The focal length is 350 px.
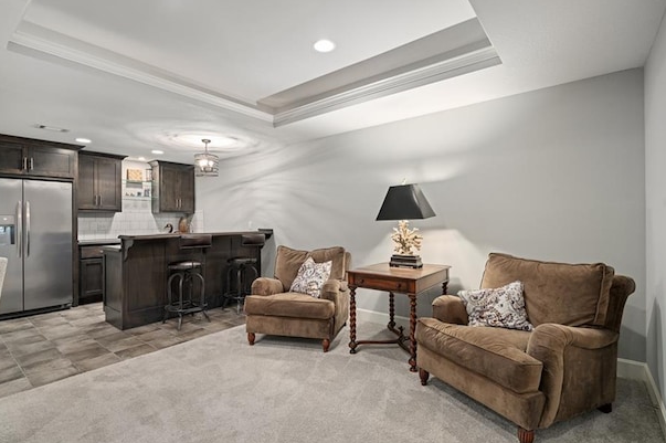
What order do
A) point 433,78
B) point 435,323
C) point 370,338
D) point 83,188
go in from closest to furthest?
point 435,323 < point 433,78 < point 370,338 < point 83,188

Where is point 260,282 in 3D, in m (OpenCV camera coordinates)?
(-0.78, 0.65, 3.72)

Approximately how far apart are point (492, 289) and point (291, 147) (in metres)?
3.60

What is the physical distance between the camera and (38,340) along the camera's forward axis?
3624 millimetres

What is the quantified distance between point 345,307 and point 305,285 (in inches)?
19.4

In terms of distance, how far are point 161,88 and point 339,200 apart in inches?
96.1

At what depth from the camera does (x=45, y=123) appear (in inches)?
159

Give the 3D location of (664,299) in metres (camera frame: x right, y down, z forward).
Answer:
(2.03, 0.48, 2.18)

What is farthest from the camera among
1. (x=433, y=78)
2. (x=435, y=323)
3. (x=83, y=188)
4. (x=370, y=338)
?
(x=83, y=188)

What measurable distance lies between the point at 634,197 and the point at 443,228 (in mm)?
1576

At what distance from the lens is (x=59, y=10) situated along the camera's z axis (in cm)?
227

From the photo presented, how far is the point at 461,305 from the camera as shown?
2.74 m

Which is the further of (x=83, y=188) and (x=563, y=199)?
(x=83, y=188)

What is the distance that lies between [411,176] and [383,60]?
4.54 ft

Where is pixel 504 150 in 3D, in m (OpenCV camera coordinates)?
(1.66, -0.68, 3.41)

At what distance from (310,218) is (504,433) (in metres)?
3.51

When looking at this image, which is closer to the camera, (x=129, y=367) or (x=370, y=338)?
(x=129, y=367)

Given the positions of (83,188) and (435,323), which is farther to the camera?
(83,188)

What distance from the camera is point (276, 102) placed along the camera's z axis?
162 inches

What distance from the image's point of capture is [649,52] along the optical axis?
8.25ft

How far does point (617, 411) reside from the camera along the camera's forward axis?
229cm

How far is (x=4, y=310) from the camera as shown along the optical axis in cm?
441

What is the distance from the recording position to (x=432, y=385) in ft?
8.70
